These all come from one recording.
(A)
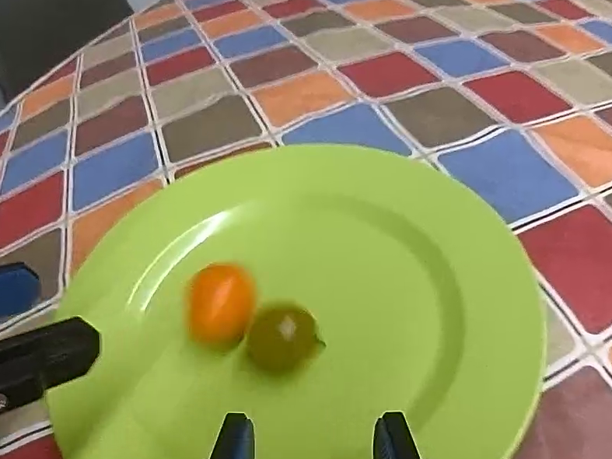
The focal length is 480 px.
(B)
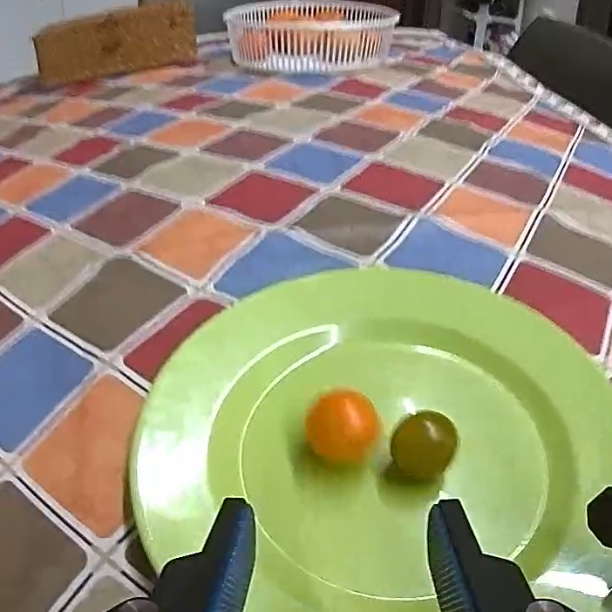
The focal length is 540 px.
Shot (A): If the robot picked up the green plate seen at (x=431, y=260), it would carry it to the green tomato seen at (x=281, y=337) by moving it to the left in the frame.
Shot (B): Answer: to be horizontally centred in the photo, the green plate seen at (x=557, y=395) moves left.
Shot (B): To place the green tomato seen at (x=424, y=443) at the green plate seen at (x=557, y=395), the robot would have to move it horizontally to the right in the image.
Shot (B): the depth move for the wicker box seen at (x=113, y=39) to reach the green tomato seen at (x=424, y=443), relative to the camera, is closer
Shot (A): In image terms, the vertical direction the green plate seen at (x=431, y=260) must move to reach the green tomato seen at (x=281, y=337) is down.
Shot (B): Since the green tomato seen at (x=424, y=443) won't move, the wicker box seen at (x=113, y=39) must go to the right in the image to meet it.
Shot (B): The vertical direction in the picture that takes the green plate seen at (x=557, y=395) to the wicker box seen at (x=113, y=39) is up.
